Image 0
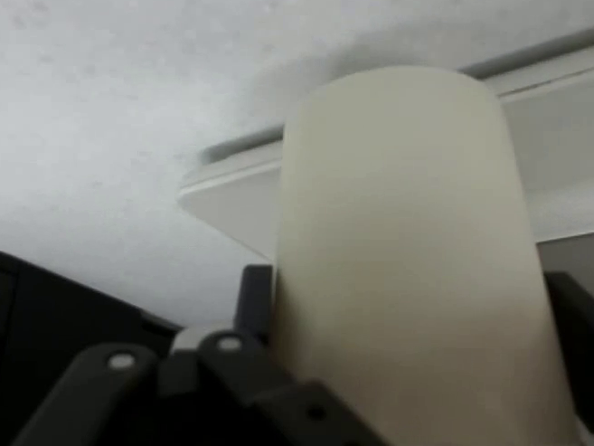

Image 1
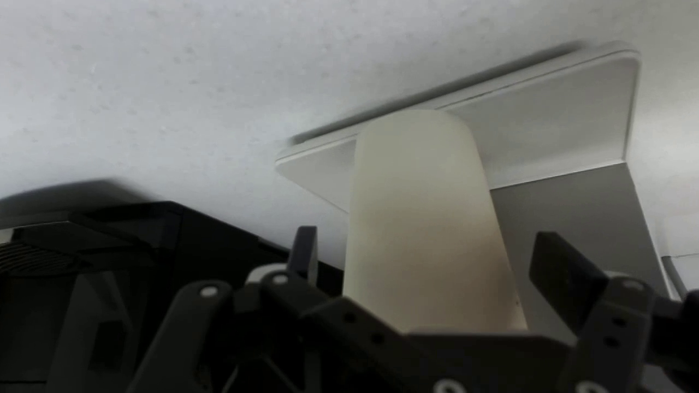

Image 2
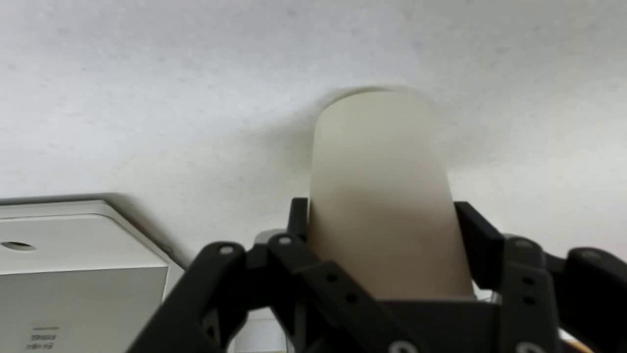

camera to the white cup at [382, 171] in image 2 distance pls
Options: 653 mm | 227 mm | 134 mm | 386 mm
134 mm
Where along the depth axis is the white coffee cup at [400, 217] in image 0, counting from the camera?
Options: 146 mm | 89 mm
146 mm
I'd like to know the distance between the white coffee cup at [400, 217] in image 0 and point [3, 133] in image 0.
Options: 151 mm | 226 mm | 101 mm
151 mm
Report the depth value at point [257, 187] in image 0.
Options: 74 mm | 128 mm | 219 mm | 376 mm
219 mm
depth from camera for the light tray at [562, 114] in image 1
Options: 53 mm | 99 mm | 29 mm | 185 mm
185 mm
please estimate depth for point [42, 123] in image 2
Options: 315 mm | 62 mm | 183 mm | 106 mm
183 mm
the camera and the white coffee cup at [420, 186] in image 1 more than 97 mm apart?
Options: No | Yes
Yes
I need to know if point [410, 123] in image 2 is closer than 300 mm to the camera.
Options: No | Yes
Yes
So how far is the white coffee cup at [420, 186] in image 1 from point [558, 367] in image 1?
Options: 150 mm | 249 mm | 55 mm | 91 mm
91 mm
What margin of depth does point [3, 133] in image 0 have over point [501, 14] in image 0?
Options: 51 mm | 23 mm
51 mm
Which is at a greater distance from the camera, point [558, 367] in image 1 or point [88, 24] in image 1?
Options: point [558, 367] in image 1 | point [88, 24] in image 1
point [88, 24] in image 1
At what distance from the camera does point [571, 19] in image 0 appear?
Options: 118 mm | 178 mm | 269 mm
178 mm
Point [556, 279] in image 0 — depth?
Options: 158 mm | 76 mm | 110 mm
158 mm
